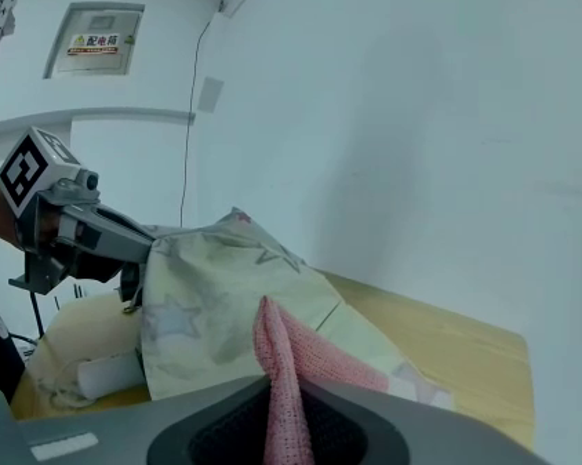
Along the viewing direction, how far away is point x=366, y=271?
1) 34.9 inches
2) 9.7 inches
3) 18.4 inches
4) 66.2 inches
3
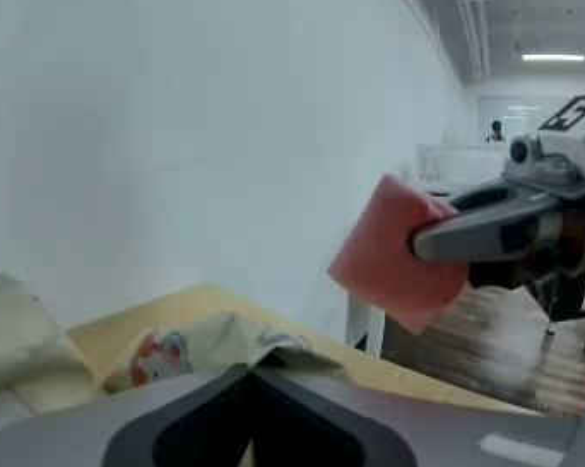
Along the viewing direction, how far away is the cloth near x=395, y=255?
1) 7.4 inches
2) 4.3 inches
1
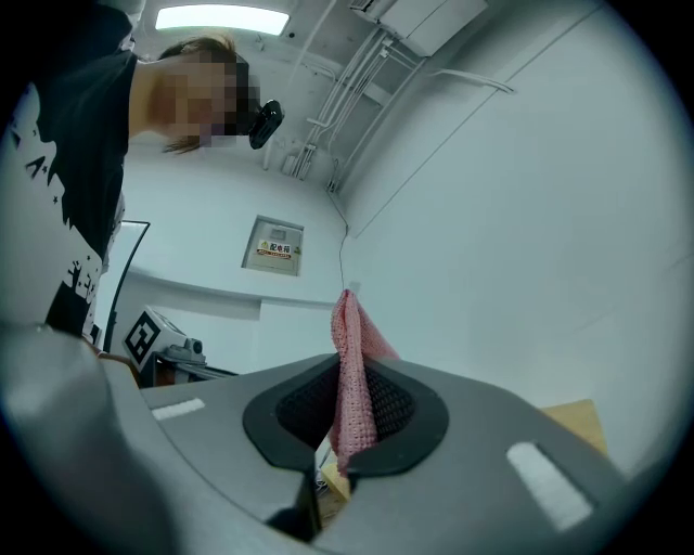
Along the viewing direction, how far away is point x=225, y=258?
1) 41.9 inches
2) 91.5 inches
1
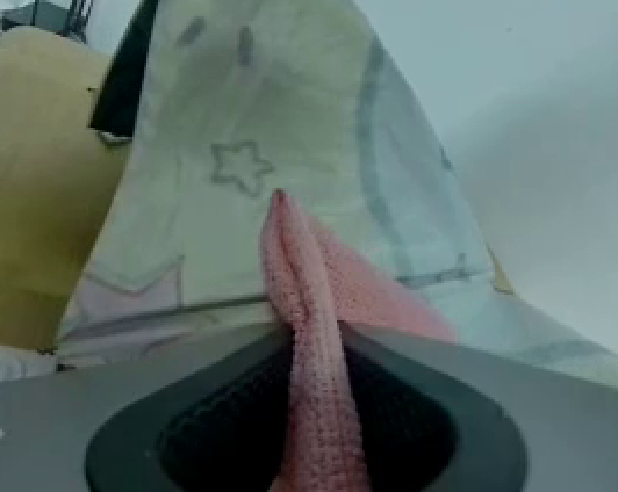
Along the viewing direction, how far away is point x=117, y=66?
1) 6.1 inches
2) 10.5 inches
1
